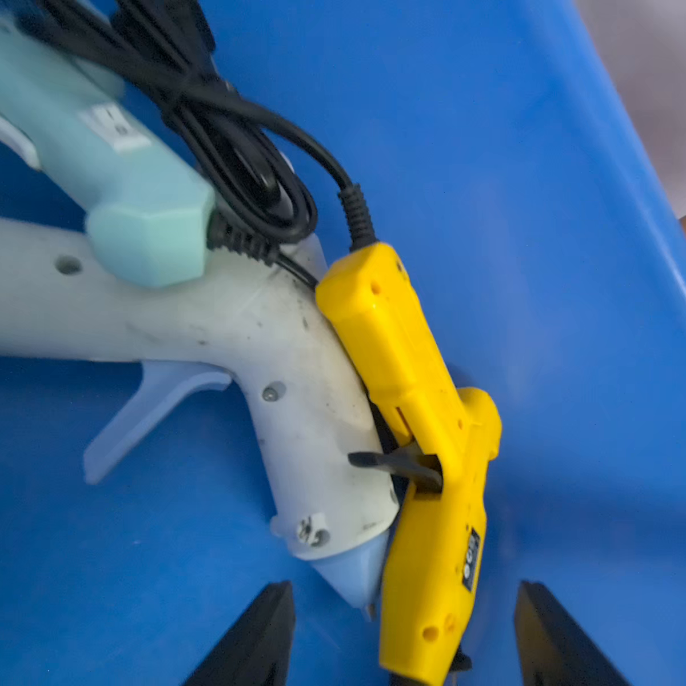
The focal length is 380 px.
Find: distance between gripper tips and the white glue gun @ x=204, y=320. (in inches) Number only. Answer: 3.5
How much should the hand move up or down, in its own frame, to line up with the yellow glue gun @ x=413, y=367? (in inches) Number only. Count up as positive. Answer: 1.1
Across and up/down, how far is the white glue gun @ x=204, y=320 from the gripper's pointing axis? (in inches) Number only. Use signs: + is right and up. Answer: -2.3, 1.9
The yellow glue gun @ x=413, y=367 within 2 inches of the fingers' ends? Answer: no
